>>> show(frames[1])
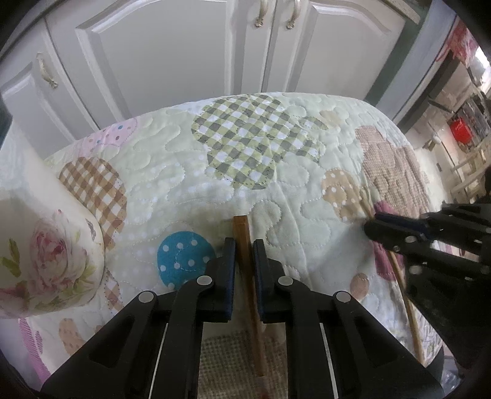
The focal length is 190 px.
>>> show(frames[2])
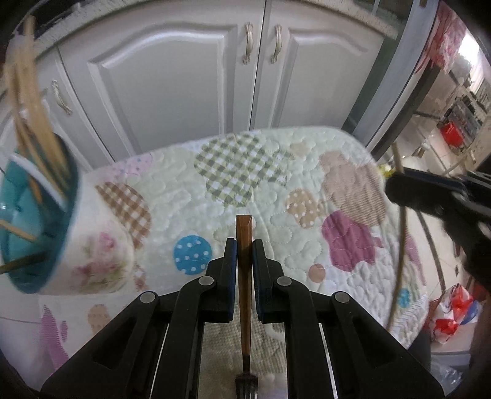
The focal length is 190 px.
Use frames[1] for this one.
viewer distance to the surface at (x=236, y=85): 411 millimetres
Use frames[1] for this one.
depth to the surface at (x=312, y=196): 144 millimetres
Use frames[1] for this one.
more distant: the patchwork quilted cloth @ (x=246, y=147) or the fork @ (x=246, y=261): The patchwork quilted cloth
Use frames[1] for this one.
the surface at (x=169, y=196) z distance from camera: 137 millimetres
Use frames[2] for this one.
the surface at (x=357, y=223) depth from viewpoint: 214 millimetres
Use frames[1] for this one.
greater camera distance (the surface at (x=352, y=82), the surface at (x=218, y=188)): The surface at (x=352, y=82)
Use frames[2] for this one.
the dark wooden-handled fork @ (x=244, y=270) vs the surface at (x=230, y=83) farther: The surface at (x=230, y=83)
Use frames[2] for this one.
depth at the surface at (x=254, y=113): 531 millimetres
